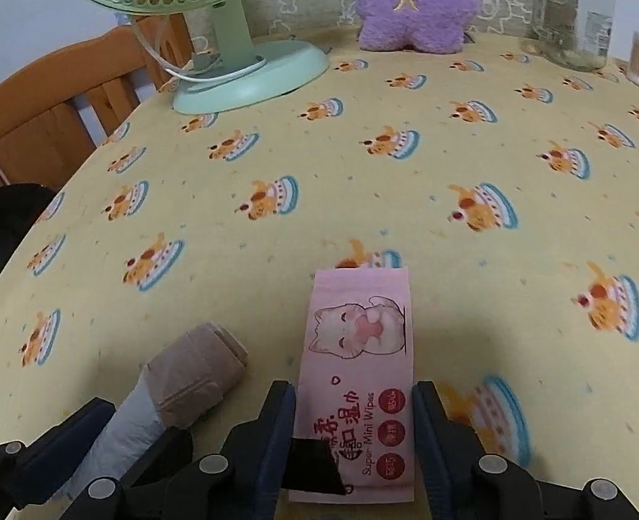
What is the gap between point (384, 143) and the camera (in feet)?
0.785

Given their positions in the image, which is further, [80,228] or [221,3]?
[221,3]

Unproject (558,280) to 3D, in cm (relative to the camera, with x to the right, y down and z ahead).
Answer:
(10.7, 0.7, 14.5)

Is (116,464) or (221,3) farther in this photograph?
(221,3)

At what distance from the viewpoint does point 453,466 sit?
0.072 meters

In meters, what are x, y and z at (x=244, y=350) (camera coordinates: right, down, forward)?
(-0.031, 0.036, 0.150)

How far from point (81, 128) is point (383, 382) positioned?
79.9 cm

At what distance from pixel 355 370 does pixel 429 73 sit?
0.310 m

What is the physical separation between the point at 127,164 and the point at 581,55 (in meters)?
0.489

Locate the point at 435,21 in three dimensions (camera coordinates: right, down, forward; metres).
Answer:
(0.118, -0.263, 0.339)

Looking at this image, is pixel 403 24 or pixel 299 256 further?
pixel 403 24

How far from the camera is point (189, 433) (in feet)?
0.399

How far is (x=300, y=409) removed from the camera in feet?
0.391

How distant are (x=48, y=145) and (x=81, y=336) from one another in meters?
0.742

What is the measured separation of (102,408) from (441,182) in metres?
0.200

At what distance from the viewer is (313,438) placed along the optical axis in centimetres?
11.3

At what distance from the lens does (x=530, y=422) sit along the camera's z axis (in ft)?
0.354

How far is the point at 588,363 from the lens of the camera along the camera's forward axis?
0.117 metres

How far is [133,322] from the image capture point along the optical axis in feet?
0.568

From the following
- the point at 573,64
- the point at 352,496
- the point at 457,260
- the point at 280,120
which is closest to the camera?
the point at 352,496

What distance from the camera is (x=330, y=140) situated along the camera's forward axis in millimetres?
253

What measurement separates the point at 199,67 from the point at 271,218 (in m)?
0.273

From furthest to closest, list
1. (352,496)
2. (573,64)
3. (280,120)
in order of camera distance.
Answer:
(573,64)
(280,120)
(352,496)
